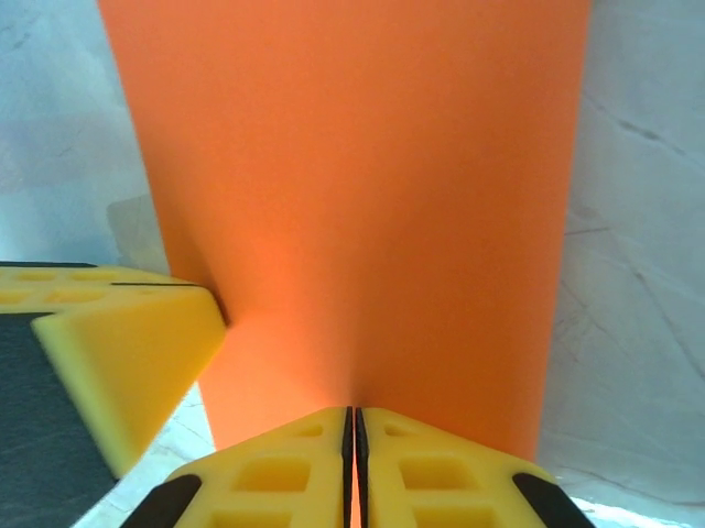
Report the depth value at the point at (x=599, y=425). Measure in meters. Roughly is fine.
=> 0.07 m
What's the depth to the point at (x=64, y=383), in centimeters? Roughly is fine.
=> 8 cm
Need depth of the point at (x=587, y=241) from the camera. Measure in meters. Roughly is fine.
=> 0.06 m
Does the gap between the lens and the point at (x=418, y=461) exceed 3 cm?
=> yep
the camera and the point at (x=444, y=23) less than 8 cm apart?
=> yep
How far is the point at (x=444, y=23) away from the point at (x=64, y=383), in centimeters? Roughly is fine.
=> 9 cm
